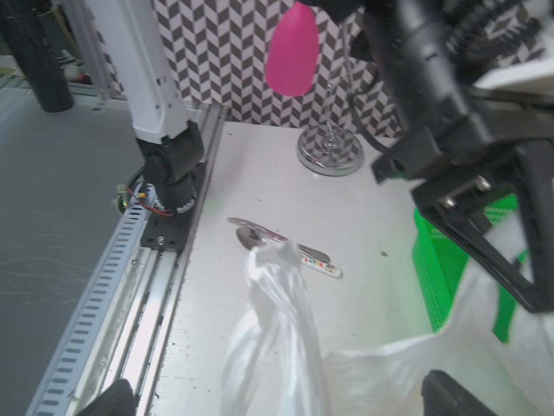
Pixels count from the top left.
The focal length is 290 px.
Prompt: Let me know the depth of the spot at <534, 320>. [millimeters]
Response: 160 millimeters

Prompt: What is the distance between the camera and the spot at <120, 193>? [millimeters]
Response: 509 millimeters

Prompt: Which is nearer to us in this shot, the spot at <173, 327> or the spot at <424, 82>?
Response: The spot at <424, 82>

